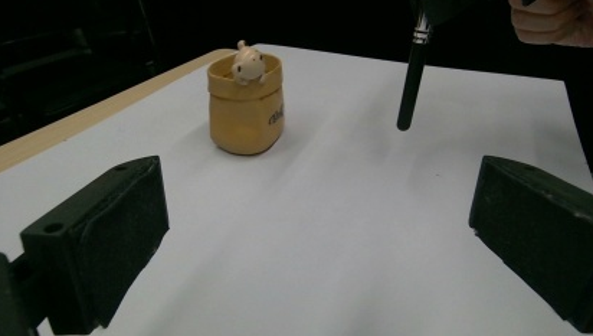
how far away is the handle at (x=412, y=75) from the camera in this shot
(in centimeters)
23.9 centimeters
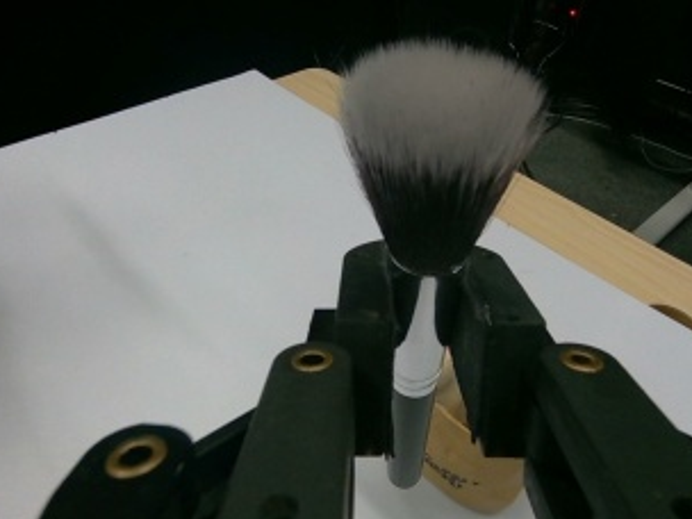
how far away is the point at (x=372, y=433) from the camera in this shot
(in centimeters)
7.6 centimeters
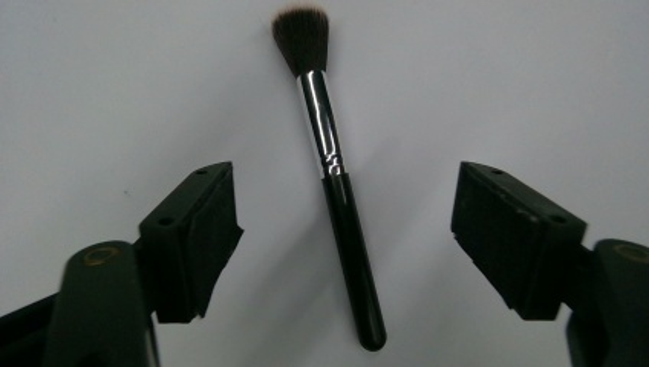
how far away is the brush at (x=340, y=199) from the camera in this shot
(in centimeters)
14.0 centimeters
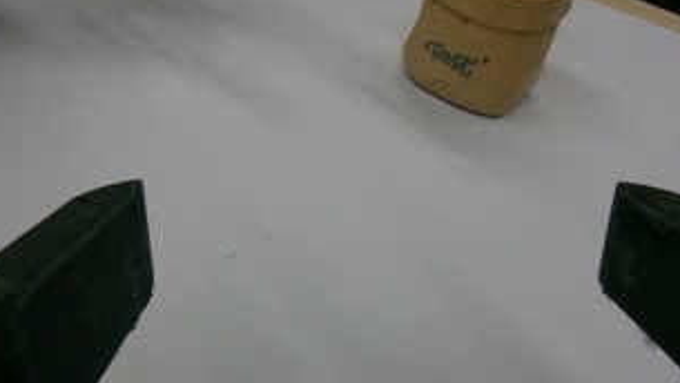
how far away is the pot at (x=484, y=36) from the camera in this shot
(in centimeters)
25.3 centimeters
